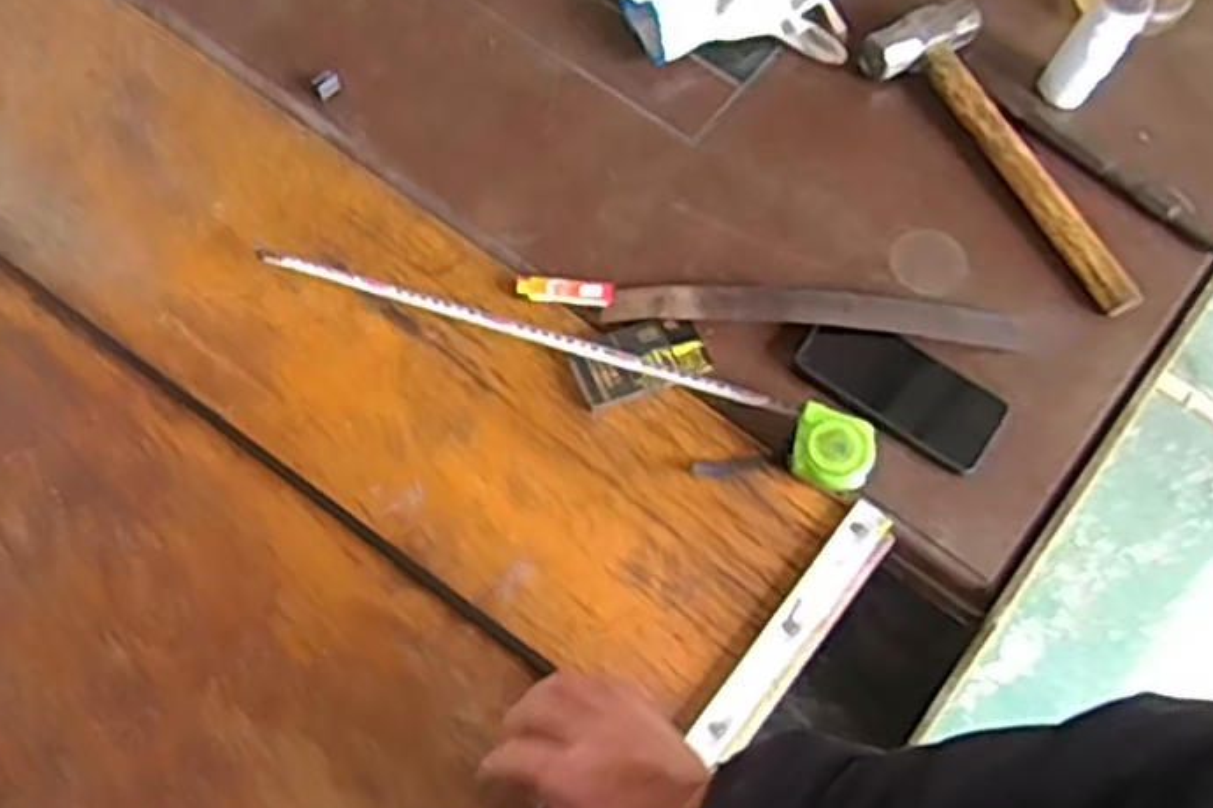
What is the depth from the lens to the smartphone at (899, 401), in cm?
82.6
